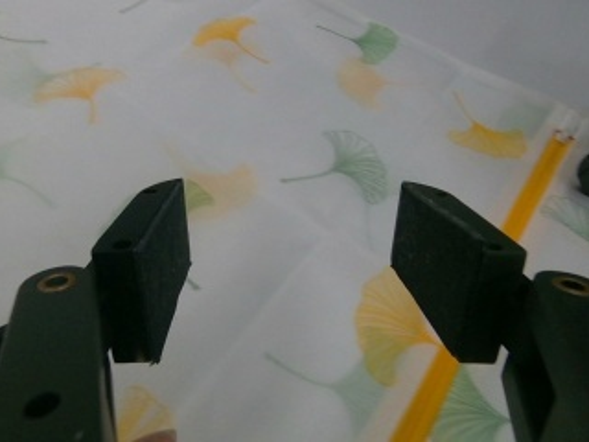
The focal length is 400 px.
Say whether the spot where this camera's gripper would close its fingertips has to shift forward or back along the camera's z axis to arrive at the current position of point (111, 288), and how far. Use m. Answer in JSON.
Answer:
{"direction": "back", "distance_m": 0.033}

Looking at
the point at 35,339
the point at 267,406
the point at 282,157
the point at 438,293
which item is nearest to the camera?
the point at 35,339

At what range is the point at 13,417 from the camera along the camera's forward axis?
0.152 ft

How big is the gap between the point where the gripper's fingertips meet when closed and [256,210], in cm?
9.5

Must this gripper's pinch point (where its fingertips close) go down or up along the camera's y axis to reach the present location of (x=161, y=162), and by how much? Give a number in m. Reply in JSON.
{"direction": "up", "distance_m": 0.027}

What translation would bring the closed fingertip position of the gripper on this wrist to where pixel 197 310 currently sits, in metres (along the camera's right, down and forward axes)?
(-0.038, 0.042, 0.059)

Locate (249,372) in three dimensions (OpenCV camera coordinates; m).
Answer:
(-0.018, 0.059, 0.155)

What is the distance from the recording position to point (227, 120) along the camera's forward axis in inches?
9.33

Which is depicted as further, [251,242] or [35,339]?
[251,242]

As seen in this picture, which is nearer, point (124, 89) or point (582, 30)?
point (124, 89)

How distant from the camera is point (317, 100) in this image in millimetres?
258

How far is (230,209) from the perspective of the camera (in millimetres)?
200

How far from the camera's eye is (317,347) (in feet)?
0.54

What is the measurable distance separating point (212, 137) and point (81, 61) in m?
0.11

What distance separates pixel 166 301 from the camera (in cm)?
8.7

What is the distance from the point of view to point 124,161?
208 mm

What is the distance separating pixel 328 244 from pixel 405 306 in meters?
0.04

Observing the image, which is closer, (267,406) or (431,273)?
(431,273)

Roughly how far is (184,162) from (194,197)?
25 millimetres

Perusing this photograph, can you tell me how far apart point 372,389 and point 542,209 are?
0.480ft

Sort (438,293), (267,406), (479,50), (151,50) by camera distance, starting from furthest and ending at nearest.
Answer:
1. (479,50)
2. (151,50)
3. (267,406)
4. (438,293)

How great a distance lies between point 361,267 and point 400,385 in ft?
0.17

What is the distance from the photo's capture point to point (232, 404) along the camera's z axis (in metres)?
0.15

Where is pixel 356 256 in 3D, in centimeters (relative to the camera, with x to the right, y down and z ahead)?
(2.9, 1.7, 19.4)

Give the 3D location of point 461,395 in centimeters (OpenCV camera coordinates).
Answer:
(6.6, 6.9, 16.4)

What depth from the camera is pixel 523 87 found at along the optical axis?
298mm

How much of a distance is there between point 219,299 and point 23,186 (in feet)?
0.38
